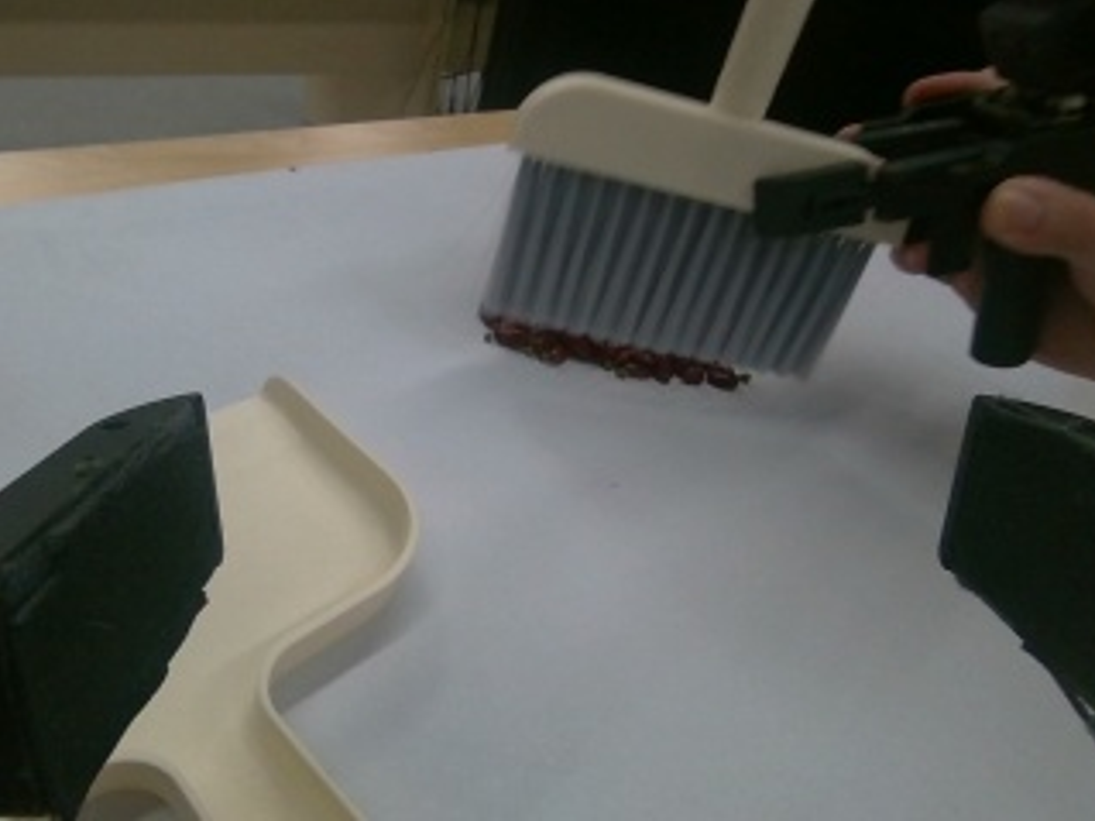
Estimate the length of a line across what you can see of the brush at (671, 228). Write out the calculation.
Actual size ≈ 15.8 cm
Edges: (481, 306), (863, 151)
Size in pixels = √((863 - 481)² + (306 - 151)²) = 412 px
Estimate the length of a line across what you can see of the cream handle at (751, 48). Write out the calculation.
Actual size ≈ 1.9 cm
Edges: (732, 41), (783, 61)
Size in pixels = √((783 - 732)² + (61 - 41)²) = 55 px
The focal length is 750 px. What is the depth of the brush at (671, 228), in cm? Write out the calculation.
Distance from the camera = focal length · actual size / size in pixels = 750 · 15.8 / 412 = 28.8 cm
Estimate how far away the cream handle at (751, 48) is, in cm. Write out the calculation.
Distance from the camera = focal length · actual size / size in pixels = 750 · 1.9 / 55 = 25.9 cm
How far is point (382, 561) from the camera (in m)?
0.230
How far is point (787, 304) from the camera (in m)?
0.315
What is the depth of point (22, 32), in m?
1.218
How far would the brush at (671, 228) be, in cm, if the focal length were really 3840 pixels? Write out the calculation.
Distance from the camera = focal length · actual size / size in pixels = 3840 · 15.8 / 412 = 147.3 cm
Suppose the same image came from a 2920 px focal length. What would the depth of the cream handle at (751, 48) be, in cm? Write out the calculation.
Distance from the camera = focal length · actual size / size in pixels = 2920 · 1.9 / 55 = 100.9 cm
